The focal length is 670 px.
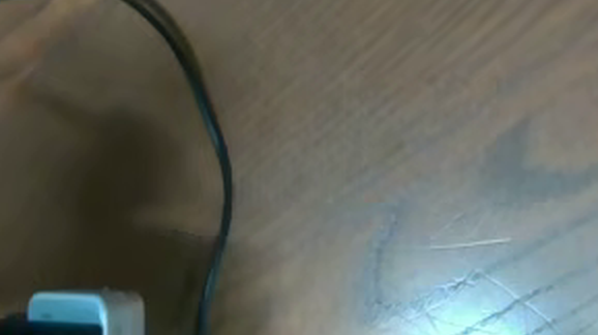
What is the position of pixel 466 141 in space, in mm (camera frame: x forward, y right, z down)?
(316, 81, -12)

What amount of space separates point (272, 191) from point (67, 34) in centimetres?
14.1

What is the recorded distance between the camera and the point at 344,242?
1.124 ft

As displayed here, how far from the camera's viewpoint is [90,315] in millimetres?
267

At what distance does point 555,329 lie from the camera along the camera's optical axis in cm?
31.6

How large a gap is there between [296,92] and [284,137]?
0.02m

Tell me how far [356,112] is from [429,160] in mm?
43

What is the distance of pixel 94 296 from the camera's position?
269 mm

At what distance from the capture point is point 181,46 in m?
0.35

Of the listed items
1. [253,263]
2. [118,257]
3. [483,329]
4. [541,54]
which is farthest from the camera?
[118,257]

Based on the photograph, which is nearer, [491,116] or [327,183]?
[491,116]

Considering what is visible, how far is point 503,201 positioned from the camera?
31.5 cm

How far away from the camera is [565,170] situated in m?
0.30

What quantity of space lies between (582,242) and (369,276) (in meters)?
0.11

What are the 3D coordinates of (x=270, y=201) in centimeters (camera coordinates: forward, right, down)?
(35.2, -1.4, 1.8)

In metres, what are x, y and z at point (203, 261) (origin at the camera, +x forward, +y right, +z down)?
(0.369, -0.050, 0.051)

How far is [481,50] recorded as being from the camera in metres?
0.31

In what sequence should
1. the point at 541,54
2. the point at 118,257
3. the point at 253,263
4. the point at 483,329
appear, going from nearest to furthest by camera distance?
the point at 541,54 → the point at 483,329 → the point at 253,263 → the point at 118,257

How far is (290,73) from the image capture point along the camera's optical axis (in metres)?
0.34

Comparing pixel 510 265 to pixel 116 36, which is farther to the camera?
pixel 116 36

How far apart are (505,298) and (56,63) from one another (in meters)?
0.27

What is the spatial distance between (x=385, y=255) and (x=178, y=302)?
121 mm

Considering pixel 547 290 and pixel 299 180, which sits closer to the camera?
pixel 547 290
